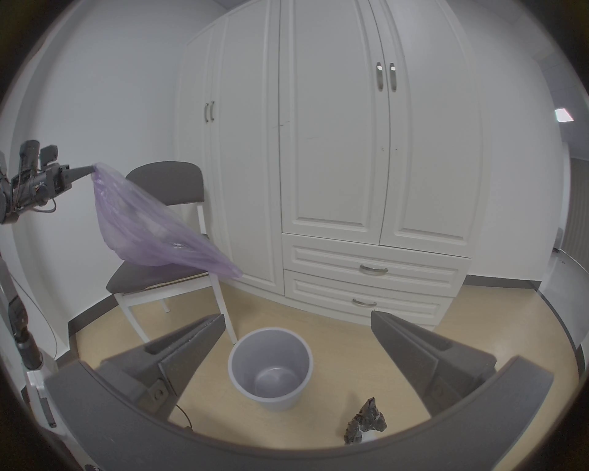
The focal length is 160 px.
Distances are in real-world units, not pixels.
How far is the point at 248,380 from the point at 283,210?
64.8 centimetres

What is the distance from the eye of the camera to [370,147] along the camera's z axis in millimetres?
453

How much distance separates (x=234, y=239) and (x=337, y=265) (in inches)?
21.47

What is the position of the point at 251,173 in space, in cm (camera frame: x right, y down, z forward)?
(-18.7, -27.2, 65.5)

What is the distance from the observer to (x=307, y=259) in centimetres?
68.7

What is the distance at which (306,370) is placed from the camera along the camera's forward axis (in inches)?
14.24

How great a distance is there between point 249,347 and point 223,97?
1048 mm

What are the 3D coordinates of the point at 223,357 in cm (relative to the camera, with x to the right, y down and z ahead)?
(-30.6, 52.0, 54.1)

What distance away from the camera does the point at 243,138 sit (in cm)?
61.0

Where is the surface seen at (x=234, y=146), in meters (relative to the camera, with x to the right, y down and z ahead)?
(-0.272, -0.409, 0.639)

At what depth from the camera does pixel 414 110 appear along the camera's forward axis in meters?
0.349

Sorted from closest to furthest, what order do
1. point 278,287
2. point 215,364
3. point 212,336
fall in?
point 212,336
point 215,364
point 278,287

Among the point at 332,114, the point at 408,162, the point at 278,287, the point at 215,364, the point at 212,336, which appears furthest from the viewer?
the point at 278,287

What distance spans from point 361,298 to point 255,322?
536 mm

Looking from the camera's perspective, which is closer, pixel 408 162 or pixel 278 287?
pixel 408 162

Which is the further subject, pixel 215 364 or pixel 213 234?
pixel 213 234

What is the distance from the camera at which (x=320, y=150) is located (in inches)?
20.50

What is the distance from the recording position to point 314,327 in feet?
2.362

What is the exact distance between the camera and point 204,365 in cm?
48.9

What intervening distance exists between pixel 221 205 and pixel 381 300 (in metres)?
0.897

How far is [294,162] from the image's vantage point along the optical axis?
0.570 m

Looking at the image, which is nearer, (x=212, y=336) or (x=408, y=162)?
(x=212, y=336)

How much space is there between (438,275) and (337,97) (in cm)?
75.2
